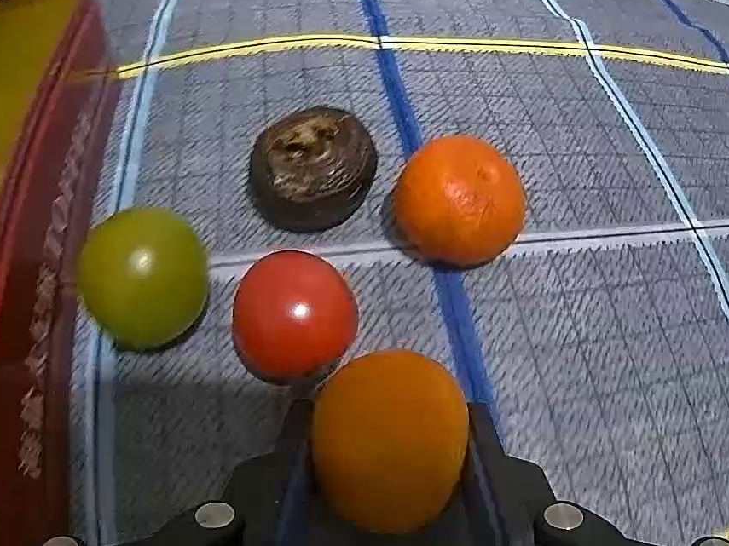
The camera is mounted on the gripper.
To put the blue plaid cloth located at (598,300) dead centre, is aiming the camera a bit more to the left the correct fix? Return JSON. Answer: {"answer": "no"}
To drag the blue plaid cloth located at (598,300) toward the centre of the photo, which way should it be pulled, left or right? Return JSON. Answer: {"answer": "left"}
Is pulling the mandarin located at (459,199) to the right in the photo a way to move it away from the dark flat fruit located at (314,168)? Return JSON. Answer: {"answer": "yes"}
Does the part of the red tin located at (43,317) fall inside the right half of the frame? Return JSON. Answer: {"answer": "no"}
